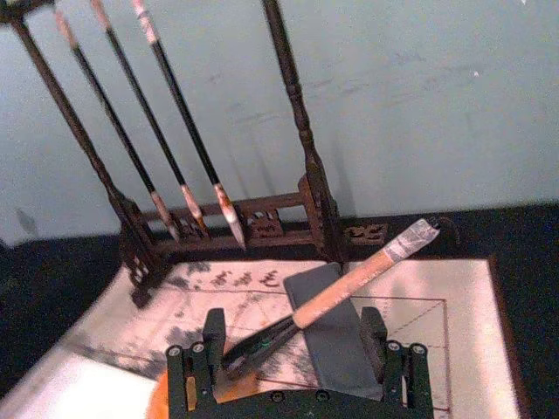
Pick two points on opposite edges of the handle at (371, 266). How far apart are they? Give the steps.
Real size: about 11.2 cm
Edge pixels: (293, 320), (431, 226)
Apparent size = sqrt((431 - 293)^2 + (320 - 226)^2) = 167 px
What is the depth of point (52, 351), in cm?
42.6
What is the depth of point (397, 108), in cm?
37.3
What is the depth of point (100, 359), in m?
0.383
